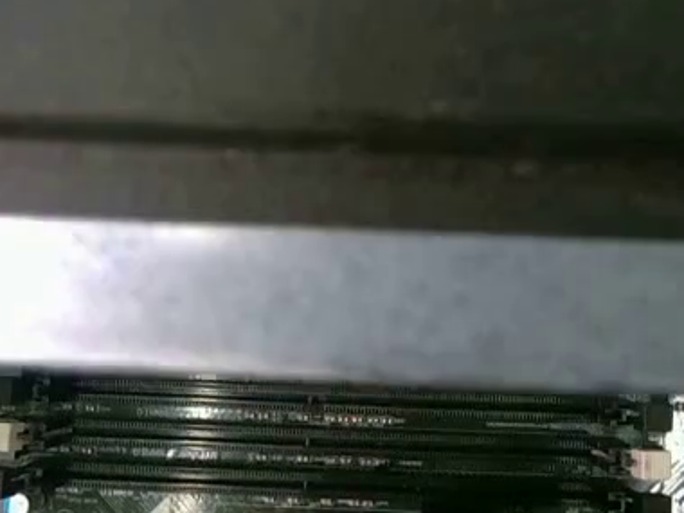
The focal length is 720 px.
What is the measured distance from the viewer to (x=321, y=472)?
0.175 meters

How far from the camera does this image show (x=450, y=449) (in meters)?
0.173

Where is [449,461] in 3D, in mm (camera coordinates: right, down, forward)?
(26, 50, 173)

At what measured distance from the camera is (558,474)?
169 millimetres

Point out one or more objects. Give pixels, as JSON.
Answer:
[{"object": "case wall", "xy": [418, 306]}]

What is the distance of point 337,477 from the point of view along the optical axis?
175mm

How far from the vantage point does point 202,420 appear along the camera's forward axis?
7.05 inches

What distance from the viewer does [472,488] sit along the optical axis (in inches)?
6.72

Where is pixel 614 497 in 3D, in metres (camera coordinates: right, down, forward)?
(0.065, 0.058, 0.164)

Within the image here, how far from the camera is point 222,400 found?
0.173 metres

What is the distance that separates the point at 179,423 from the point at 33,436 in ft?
0.106

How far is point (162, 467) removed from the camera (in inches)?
7.05

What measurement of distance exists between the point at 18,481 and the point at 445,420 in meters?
0.099
